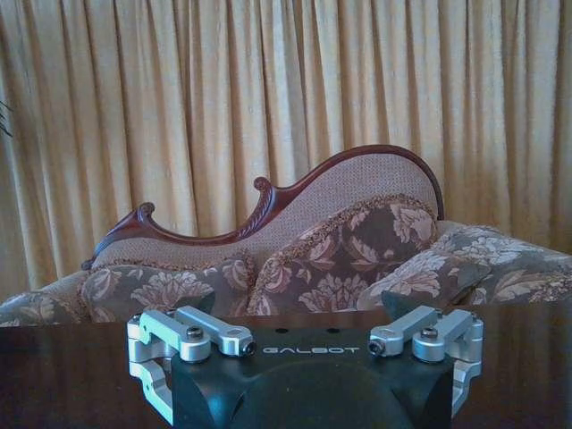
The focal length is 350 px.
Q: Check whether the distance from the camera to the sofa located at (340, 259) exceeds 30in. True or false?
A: true
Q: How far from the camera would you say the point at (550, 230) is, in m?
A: 2.119m
